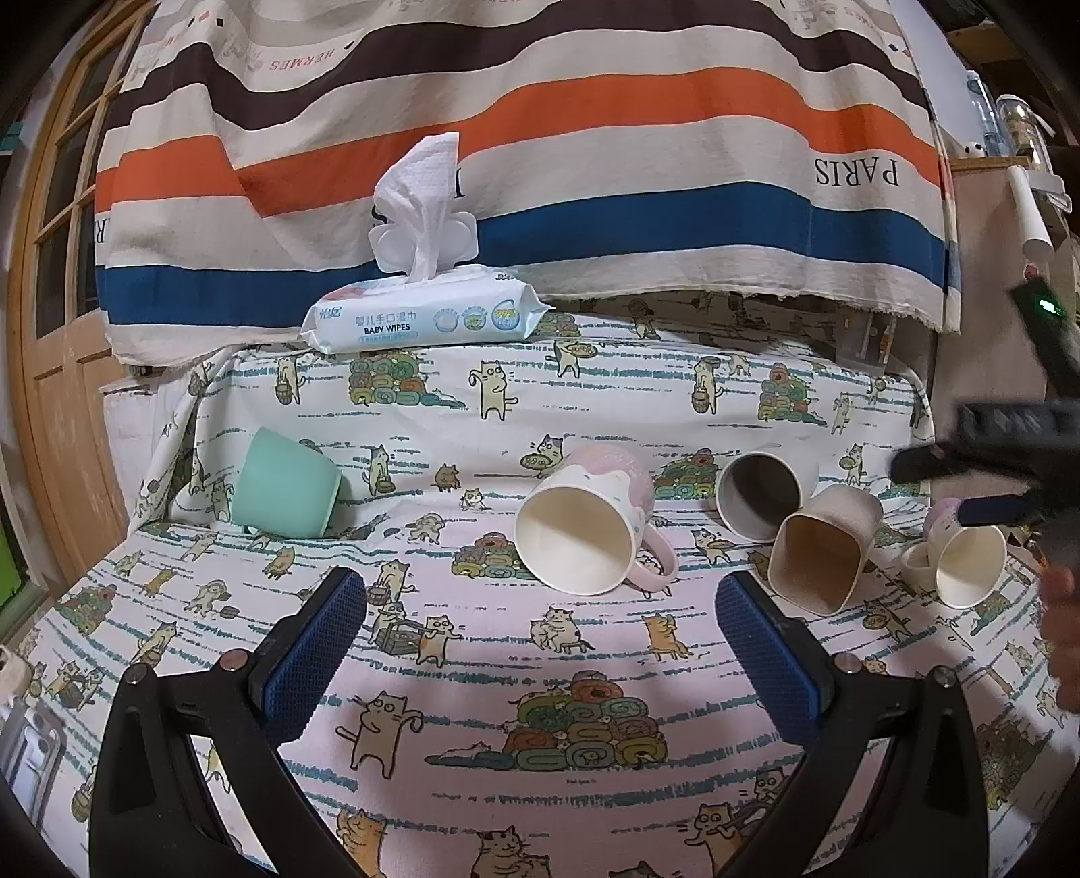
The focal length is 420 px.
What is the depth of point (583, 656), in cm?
21.5
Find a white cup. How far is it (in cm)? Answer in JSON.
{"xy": [767, 483], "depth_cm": 37.2}
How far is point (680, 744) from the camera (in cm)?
15.3
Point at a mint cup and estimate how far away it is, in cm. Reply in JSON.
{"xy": [287, 489], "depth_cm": 30.1}
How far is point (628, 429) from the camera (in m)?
0.366
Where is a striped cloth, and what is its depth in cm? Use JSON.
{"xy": [748, 147], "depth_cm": 27.5}
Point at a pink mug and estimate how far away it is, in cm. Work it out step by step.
Pixel: (582, 525)
Endpoints: (517, 550), (652, 507)
Apparent size = √((652 − 517)² + (550 − 507)²) = 142 px
True size ≈ 9.6 cm
Distance = focal length × true size / apparent size = 420 × 9.6 / 142 = 28.4 cm
